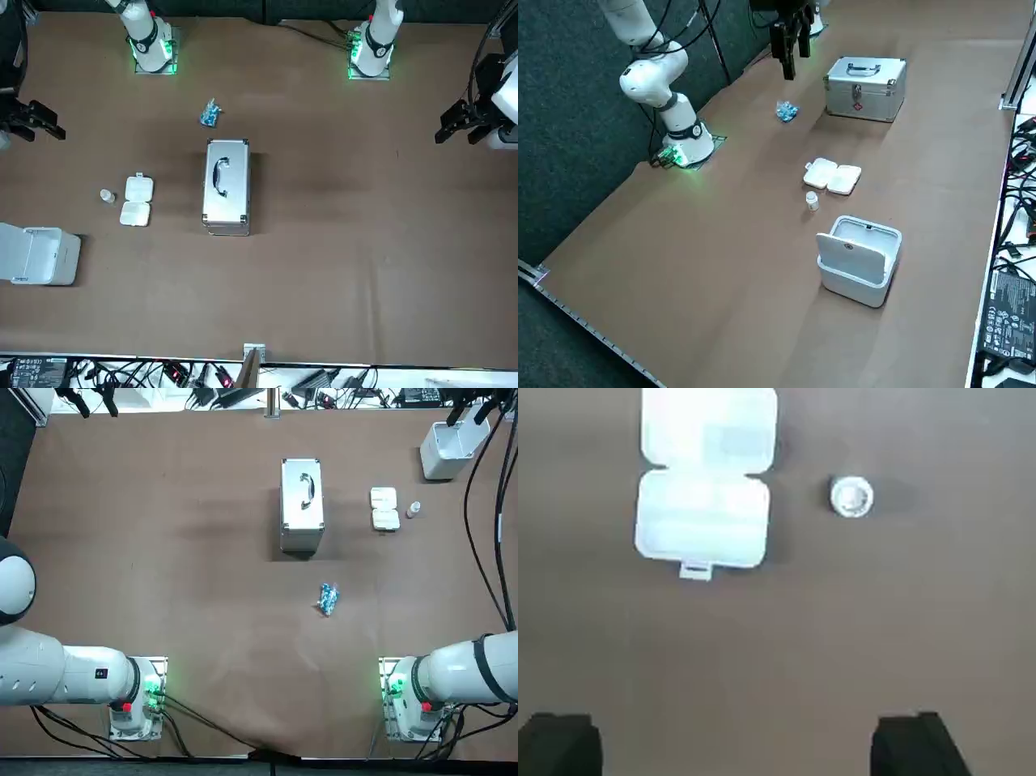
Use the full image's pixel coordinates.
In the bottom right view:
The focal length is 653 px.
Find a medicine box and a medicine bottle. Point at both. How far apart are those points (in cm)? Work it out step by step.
Medicine box: pixel (705, 474), depth: about 54.3 cm
Medicine bottle: pixel (851, 497), depth: about 52.1 cm
Difference across the image: about 12.1 cm
Depth difference = 54.3 - 52.1 = 2.2 cm
Distance = sqrt(difference across the image^2 + depth difference^2) = sqrt(12.1^2 + 2.2^2) = 12.3 cm
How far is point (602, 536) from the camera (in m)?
0.57
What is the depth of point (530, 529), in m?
0.57
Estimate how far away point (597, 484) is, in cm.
56.3
